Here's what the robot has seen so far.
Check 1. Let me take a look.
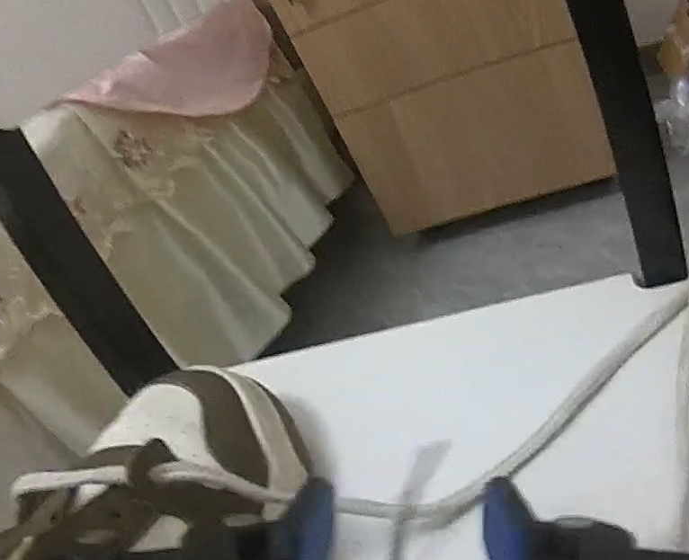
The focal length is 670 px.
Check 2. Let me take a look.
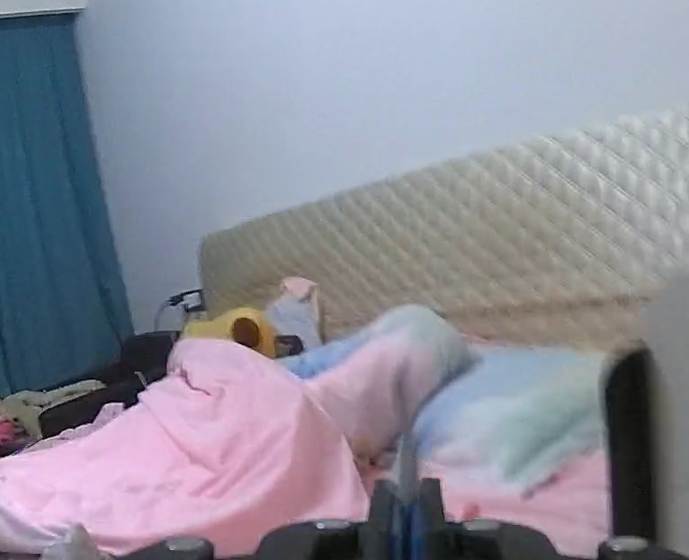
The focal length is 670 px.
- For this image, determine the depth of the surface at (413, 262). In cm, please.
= 160.5
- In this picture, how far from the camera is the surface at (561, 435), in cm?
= 93.5
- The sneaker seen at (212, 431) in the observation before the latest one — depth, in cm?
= 24.9
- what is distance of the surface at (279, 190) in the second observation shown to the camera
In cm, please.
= 211.0
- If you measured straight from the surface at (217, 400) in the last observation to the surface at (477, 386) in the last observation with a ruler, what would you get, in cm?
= 42.8
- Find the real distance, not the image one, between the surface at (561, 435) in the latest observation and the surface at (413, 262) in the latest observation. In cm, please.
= 74.0
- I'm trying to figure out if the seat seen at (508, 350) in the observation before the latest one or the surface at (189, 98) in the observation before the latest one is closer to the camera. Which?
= seat seen at (508, 350) in the observation before the latest one
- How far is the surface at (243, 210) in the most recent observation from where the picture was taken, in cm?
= 227.2
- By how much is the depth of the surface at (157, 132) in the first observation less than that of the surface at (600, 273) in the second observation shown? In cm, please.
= 44.5
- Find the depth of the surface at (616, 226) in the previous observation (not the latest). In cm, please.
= 95.6
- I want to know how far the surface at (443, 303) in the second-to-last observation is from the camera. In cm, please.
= 100.8
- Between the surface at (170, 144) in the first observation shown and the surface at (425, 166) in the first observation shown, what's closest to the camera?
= surface at (170, 144) in the first observation shown
